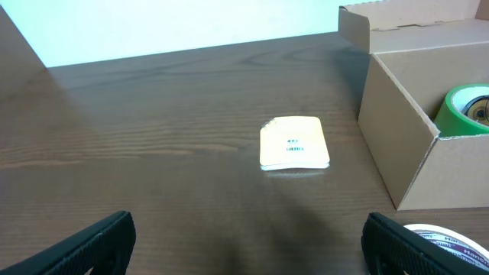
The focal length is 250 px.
1. Is the box at pixel (423, 37) to be moved right or left in the image to line up with the gripper, which stays still?
left
2. On which side of the gripper's jaws does the green roll at pixel (464, 103) appear in the photo, left or right?
right
3. To get to the green roll at pixel (464, 103), does the box at pixel (423, 37) need to travel up or down in the frame?
down
